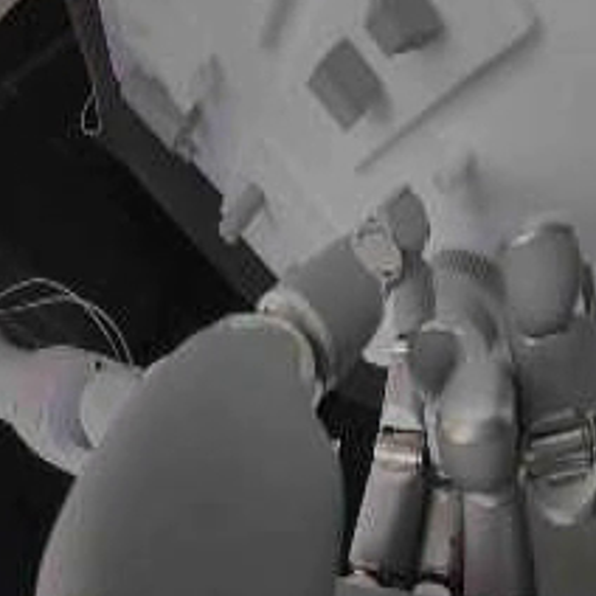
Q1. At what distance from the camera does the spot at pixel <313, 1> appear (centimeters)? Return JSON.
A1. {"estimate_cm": 13.7}

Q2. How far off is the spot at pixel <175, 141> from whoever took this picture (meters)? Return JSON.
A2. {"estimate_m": 0.287}

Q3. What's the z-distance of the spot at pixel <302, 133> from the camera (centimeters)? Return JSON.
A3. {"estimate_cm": 20.6}

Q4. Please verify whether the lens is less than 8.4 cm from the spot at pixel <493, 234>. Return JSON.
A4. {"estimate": false}

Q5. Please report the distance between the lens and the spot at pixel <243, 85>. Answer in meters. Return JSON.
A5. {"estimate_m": 0.217}

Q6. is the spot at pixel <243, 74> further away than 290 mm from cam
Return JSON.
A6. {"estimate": false}

